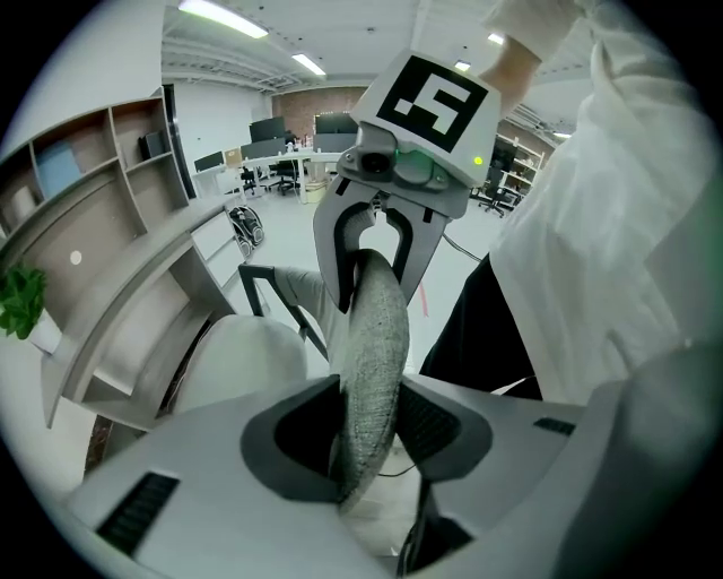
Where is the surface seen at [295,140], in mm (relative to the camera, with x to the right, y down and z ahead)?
(-971, -2193, 1941)

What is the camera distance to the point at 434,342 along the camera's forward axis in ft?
3.12

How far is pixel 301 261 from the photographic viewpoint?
4.798 ft

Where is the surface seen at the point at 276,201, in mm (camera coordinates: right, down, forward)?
(-1502, -1551, 2629)

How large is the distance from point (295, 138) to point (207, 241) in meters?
2.49

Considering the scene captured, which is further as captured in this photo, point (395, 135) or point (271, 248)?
point (271, 248)

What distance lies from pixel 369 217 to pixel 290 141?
2.98 meters

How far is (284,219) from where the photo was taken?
207.9 cm

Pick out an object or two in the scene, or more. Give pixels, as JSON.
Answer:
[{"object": "curved desk", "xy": [134, 265]}]

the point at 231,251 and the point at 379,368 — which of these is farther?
the point at 231,251

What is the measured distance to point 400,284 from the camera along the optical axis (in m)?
0.13

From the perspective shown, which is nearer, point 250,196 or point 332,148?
point 332,148

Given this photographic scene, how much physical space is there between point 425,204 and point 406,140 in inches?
1.79

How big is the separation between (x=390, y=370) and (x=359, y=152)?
5.05 inches

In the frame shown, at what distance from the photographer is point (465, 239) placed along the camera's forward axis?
2050 mm

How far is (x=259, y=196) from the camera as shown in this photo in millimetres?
2959

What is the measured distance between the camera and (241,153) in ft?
6.18

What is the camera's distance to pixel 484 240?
2.09 m
